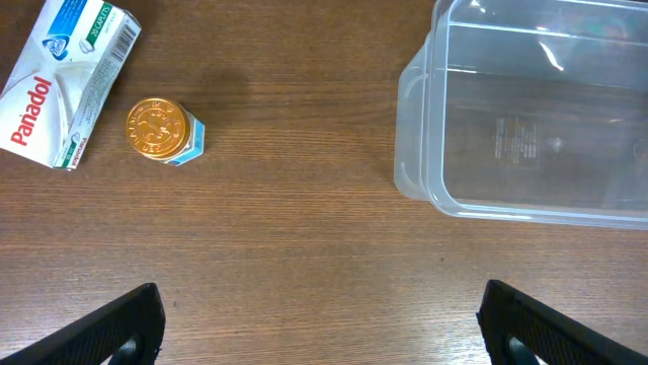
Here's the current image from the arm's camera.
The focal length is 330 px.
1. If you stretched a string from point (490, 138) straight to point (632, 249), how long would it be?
I get 0.170 metres.
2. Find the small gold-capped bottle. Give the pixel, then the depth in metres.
(160, 132), 0.211 metres
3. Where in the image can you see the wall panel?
I don't see any wall panel in this image.
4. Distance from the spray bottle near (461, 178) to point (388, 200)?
I don't see any spray bottle in this image.
